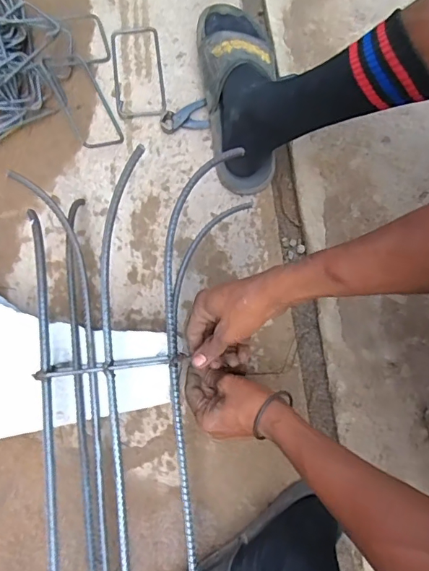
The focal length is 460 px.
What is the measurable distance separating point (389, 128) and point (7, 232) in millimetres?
576

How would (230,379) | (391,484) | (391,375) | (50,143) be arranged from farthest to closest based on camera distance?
(50,143), (391,375), (230,379), (391,484)

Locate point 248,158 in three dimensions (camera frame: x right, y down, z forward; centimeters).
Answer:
(4.8, -17.5, 61.6)

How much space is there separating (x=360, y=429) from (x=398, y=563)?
27.2 cm

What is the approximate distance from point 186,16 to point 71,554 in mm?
775

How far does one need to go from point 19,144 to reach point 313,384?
0.542 meters

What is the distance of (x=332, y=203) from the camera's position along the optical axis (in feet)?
2.158

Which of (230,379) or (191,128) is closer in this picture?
(230,379)

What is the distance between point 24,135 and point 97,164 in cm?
11.7

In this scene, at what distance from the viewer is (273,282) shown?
0.442 m

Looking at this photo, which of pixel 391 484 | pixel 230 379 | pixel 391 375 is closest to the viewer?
pixel 391 484

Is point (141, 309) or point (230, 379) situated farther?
point (141, 309)

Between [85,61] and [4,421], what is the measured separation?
0.509 metres

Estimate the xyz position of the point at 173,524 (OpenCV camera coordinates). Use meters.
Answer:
(-0.048, 0.294, 0.593)

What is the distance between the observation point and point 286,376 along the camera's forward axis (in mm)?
611

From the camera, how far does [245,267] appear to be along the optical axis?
64.2cm

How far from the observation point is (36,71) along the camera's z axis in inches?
25.93

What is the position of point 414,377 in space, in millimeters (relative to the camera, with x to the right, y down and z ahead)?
(270, 120, 616)

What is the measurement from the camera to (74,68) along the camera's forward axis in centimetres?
69.1

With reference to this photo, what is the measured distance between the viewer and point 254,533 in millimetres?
568

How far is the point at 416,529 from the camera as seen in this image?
34.8 centimetres

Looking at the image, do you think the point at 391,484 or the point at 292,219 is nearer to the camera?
the point at 391,484

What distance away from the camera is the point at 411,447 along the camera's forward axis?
1.971 feet
